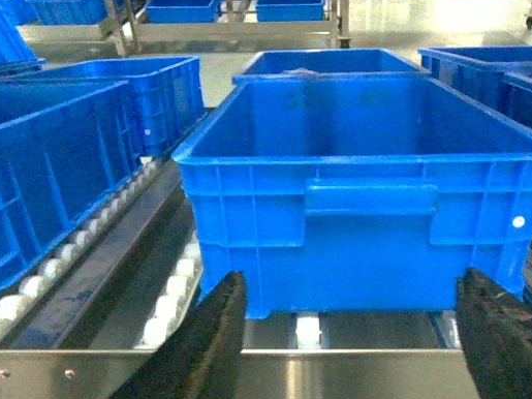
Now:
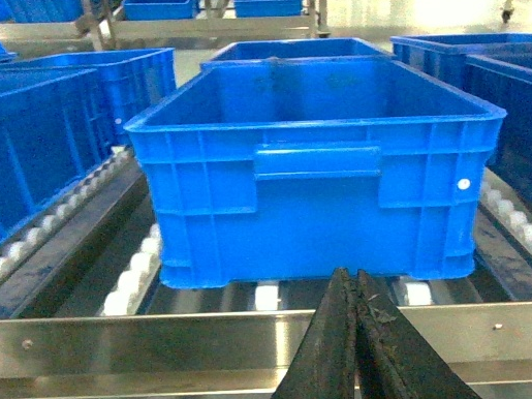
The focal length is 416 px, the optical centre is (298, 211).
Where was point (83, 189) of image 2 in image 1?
[113, 203]
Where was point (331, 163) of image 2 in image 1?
[384, 201]
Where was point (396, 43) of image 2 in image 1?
[425, 55]
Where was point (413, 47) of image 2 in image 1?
[445, 60]
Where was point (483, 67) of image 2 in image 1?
[524, 88]
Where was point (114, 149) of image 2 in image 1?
[142, 159]
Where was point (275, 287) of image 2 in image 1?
[316, 319]
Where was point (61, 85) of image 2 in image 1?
[96, 99]
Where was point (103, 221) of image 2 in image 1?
[138, 240]
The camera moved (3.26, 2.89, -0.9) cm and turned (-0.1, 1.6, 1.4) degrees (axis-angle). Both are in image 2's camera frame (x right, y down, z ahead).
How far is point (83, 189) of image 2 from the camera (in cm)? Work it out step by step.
Match in image 1: (113, 203)
Lens distortion: small
With the camera's turn undone = (113, 203) rotated by (0.1, -1.6, -1.4) degrees = (99, 207)
Shift in y = 207 - 189 = 18 px
Pixels from centre = 207 - 211 = -4 px
Depth = (focal length * move down - pixels from centre * move ahead) / shift = (416 * 2.89 - (-4) * (-0.9)) / 18 = (1202.24 - 3.6) / 18 = 1198.64 / 18 = 66.6 cm
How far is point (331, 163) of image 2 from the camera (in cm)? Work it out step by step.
Match in image 1: (384, 201)
Lens distortion: small
With the camera's turn undone = (384, 201) rotated by (0.1, -1.6, -1.4) degrees = (372, 198)
Shift in x = 372 - 331 = 41 px
Pixels from centre = 372 - 298 = 74 px
Depth = (focal length * move right - pixels from centre * move ahead) / shift = (416 * 3.26 - 74 * (-0.9)) / 41 = (1356.16 - (-66.6)) / 41 = 1422.76 / 41 = 34.7 cm
